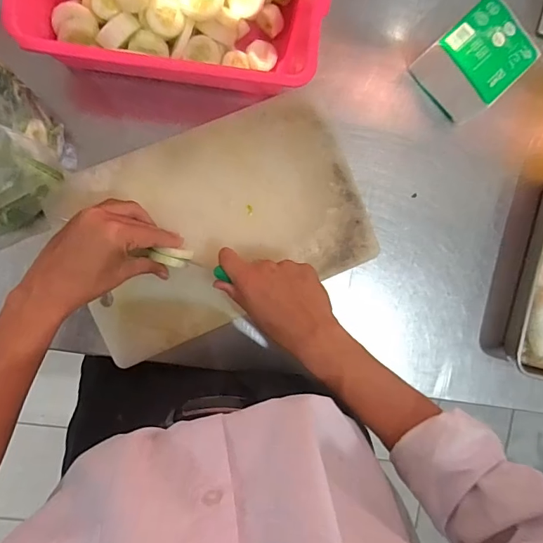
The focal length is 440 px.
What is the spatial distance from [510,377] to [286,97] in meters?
0.479

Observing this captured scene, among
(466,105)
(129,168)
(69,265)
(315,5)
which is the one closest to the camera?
(69,265)

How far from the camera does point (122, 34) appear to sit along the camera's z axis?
0.454 meters

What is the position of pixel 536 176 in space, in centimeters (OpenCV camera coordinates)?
(36.5, -13.1, 60.4)

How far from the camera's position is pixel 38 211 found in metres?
0.492

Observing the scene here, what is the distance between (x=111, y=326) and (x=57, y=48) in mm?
296

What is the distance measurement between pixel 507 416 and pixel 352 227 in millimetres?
1407

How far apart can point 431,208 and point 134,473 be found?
474mm

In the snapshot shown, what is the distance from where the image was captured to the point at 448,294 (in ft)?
1.934

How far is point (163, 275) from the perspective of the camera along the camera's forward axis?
0.500 metres

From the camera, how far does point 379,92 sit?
0.560m

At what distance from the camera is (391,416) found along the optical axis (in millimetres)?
377

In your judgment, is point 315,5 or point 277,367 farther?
point 277,367

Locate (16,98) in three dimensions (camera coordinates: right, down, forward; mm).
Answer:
(-250, -169, 428)

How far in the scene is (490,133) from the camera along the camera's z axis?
59.1cm

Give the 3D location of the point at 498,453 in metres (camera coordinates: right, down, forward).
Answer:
(0.185, 0.149, 0.356)

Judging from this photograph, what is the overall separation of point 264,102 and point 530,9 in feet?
1.296

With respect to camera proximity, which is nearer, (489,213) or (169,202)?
(169,202)

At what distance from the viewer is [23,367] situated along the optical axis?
0.373 m

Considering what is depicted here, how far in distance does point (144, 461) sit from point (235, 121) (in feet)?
1.249

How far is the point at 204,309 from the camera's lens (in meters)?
0.528

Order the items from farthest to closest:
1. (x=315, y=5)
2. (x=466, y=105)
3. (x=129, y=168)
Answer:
(x=466, y=105) → (x=129, y=168) → (x=315, y=5)
